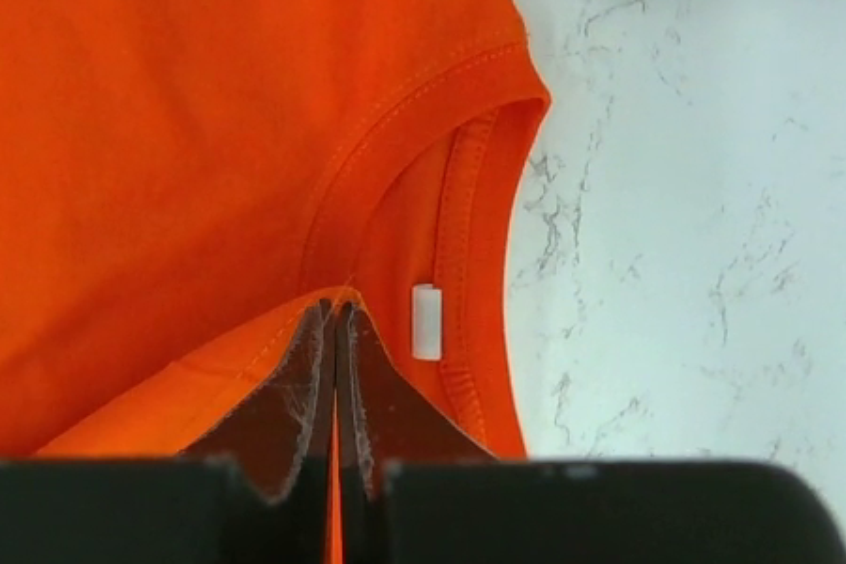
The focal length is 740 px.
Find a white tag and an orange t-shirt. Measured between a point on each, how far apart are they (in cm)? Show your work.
White tag: at (427, 297), depth ≈ 27.3 cm
Orange t-shirt: at (134, 59), depth ≈ 25.0 cm
Gap in the image plane ≈ 13.2 cm
Depth gap = 27.3 - 25.0 = 2.3 cm
Straight-line distance = √(gap in the image plane² + depth gap²) = √(13.2² + 2.3²) = 13.4 cm
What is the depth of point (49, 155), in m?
0.251
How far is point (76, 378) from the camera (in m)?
0.261
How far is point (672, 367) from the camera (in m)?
0.292
